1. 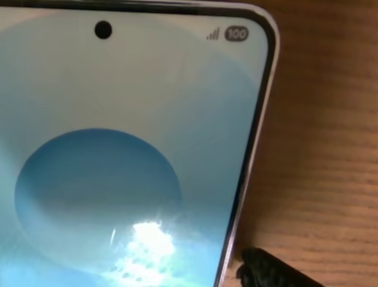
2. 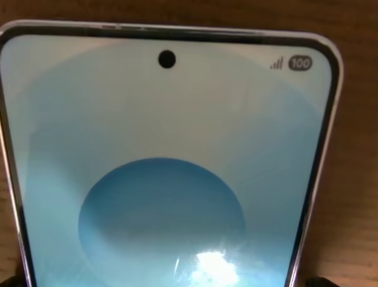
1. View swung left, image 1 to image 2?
Yes.
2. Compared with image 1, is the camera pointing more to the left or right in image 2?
Left.
